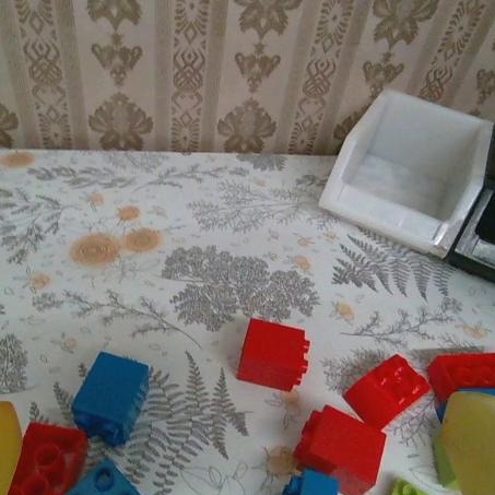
**Question:** Is the gap between the fingertips and the red brick smaller than 83 millimetres?
**Answer:** No.

